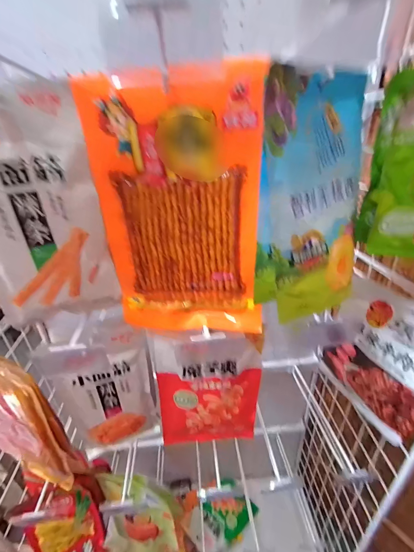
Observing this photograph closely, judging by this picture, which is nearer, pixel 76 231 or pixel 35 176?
pixel 35 176

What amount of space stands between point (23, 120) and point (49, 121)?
0.02 meters

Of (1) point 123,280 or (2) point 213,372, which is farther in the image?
(2) point 213,372

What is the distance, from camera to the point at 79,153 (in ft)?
0.87

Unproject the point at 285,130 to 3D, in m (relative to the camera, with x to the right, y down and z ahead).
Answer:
(0.060, -0.112, 0.208)

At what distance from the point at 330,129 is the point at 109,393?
42.9cm

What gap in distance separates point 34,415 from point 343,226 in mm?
448

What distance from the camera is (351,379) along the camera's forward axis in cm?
48.7

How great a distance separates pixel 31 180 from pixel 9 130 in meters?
0.04

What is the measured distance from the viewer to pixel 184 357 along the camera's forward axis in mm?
378

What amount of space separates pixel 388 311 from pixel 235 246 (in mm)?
276

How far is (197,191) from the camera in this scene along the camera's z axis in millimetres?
273

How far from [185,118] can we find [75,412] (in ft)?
1.47

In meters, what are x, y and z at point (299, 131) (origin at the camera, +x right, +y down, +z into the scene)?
(0.075, -0.118, 0.221)

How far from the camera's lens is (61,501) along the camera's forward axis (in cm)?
51.2

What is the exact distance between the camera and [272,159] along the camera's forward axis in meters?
0.21

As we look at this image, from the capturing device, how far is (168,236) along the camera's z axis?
0.978 ft

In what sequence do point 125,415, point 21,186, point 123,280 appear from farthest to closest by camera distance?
point 125,415 > point 123,280 > point 21,186

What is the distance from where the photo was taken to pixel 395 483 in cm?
48.8

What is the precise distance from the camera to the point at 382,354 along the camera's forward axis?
426 mm

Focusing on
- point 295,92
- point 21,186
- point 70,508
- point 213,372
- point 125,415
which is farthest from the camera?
point 70,508

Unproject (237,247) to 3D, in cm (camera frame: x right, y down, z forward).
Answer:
(3.3, -3.1, 29.7)

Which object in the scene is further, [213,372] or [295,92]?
[213,372]
